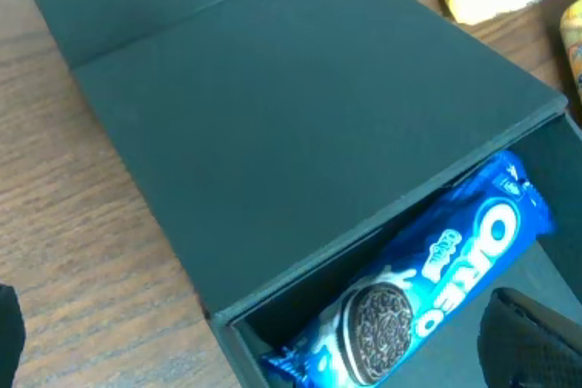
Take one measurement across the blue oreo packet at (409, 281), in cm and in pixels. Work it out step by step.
Real span ≈ 4.5 cm
Edges: (382, 251), (444, 321)
Span in the image = √((444 − 382)² + (321 − 251)²) = 94 px
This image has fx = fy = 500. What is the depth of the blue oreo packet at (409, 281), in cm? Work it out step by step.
Depth = focal length × real span / span in the image = 500 × 4.5 / 94 = 23.9 cm
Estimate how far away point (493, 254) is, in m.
0.264
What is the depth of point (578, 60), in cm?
32.3
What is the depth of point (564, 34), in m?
0.337
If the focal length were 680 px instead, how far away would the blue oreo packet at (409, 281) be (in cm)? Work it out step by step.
Depth = focal length × real span / span in the image = 680 × 4.5 / 94 = 32.6 cm
